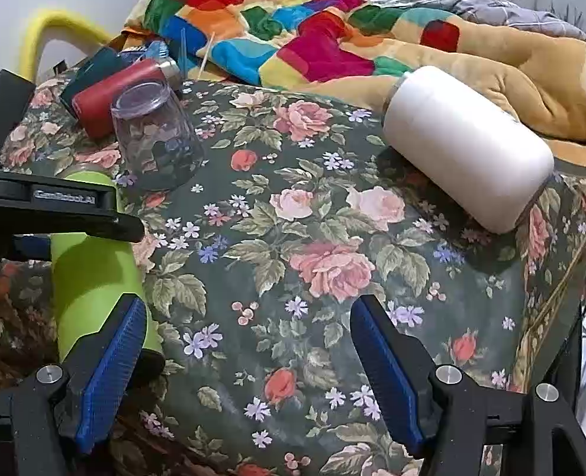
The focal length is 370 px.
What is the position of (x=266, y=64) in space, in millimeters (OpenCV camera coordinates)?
(-41, -298, 580)

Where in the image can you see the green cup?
(96,287)

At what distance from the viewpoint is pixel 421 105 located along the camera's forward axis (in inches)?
10.10

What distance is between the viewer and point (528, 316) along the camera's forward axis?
0.316 metres

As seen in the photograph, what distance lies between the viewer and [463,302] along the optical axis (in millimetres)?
241

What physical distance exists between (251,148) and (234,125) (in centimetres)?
4.2

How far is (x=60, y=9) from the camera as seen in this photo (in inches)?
40.51

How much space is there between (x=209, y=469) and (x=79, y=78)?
1.410 feet

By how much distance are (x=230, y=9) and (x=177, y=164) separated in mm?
579

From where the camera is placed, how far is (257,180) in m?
0.315

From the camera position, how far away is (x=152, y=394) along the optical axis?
0.215 meters

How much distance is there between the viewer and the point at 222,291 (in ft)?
0.840

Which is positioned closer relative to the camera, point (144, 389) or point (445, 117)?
point (144, 389)

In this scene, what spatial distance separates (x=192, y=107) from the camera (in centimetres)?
38.5

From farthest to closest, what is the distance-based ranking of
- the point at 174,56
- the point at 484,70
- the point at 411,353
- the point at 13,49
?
the point at 13,49 → the point at 174,56 → the point at 484,70 → the point at 411,353

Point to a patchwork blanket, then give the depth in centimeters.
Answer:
[315,15], 67.0 centimeters

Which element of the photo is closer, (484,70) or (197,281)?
(197,281)

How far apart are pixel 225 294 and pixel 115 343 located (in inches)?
6.69

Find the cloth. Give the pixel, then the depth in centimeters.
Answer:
(286, 269), 26.5 centimeters

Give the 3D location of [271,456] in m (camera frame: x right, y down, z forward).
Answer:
(-0.008, 0.132, 0.193)
